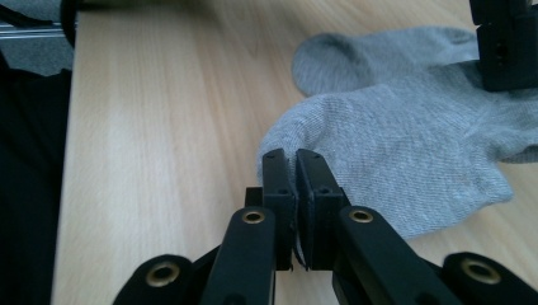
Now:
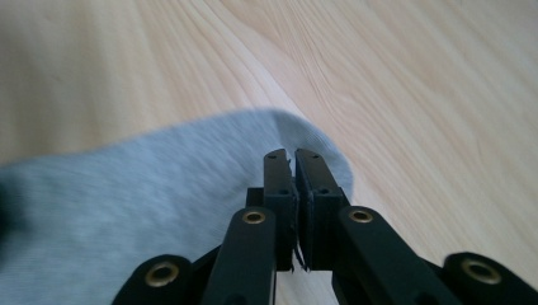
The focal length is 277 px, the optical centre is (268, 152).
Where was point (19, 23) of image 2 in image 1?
[224, 21]
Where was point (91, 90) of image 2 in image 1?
[274, 63]
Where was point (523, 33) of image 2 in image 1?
out of view
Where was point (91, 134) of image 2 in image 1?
[279, 89]
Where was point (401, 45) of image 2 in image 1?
hidden
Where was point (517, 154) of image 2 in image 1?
out of view
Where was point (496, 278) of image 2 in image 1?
on the gripper
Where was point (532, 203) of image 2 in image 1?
out of view
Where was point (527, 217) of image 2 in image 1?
out of view
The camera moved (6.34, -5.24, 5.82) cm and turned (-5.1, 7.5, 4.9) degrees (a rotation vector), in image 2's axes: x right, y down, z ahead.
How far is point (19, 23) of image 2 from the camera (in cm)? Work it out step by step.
In image 1: (224, 21)
Lens distortion: small
Corrected for the turn = (224, 21) rotated by (5.1, -7.5, -4.9) degrees = (169, -9)
Shift in x = 169 - 19 = 150 px
Pixels from centre = 169 - 268 = -99 px
Depth = (focal length · move right - pixels from centre · move ahead) / shift = (277 · 6.34 - (-99) · 5.82) / 150 = (1756.18 - (-576.18)) / 150 = 2332.36 / 150 = 15.5 cm
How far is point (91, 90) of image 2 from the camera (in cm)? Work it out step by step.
In image 1: (274, 63)
Lens distortion: small
Corrected for the turn = (274, 63) rotated by (5.1, -7.5, -4.9) degrees = (228, 35)
Shift in x = 228 - 91 = 137 px
Pixels from centre = 228 - 268 = -40 px
Depth = (focal length · move right - pixels from centre · move ahead) / shift = (277 · 6.34 - (-40) · 5.82) / 137 = (1756.18 - (-232.8)) / 137 = 1988.98 / 137 = 14.5 cm
